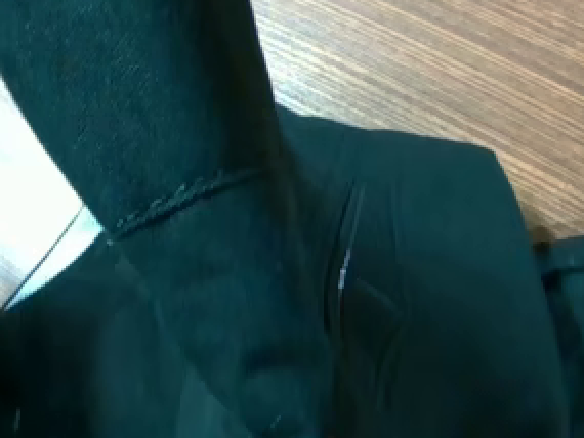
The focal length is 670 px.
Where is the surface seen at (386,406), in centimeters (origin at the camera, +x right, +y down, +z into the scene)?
(4.0, 8.0, 28.4)

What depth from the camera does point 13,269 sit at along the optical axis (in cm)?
35.4

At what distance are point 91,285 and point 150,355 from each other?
4.8 centimetres

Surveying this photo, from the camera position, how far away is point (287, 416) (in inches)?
3.56

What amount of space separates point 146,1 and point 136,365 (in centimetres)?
25.3

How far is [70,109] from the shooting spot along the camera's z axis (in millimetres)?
96

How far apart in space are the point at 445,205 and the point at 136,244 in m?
0.22

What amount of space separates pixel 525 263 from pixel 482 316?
30 mm

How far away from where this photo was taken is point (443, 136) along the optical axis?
32.2 cm

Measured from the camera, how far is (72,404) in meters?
0.32

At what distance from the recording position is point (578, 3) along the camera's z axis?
1.072 feet

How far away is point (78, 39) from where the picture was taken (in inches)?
3.60

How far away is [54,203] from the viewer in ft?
1.18

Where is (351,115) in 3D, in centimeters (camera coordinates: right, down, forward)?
(3.0, -5.2, 33.6)

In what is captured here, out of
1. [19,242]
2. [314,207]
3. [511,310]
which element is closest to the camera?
[511,310]

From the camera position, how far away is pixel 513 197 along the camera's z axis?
294 mm

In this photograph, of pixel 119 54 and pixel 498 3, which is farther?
pixel 498 3

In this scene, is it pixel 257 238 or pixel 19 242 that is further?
pixel 19 242

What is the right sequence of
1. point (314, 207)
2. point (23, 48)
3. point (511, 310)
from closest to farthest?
point (23, 48) → point (511, 310) → point (314, 207)

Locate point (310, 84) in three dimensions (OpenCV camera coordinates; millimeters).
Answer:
(10, -70, 347)

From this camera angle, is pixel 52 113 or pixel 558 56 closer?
pixel 52 113

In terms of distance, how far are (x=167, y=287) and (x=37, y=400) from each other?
0.836 ft
